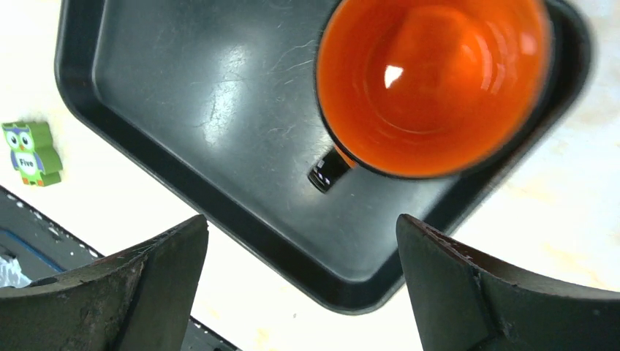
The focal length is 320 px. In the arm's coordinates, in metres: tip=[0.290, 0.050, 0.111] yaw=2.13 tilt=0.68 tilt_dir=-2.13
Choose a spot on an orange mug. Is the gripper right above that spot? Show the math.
Orange mug: pixel (433, 66)
Going straight down, the gripper lands at: (346, 173)
Offset right in the picture ≈ 0.053 m
Offset up in the picture ≈ 0.074 m
Picture right, in the arm's axes = (cos(yaw), sin(yaw)) = (cos(2.13), sin(2.13)) = (-0.531, 0.848)
Picture up, in the arm's axes = (-sin(yaw), cos(yaw)) = (-0.848, -0.531)
Move = offset right · picture right + offset up · picture up = 0.053 · (-0.531, 0.848) + 0.074 · (-0.848, -0.531) = (-0.091, 0.006) m
New position = tip + move = (0.290, 0.050) + (-0.091, 0.006) = (0.199, 0.056) m
Distance to move = √((-0.091)² + 0.006²) = 0.091 m
Lined up (within 0.02 m)? 0.091 ≥ 0.02, so no
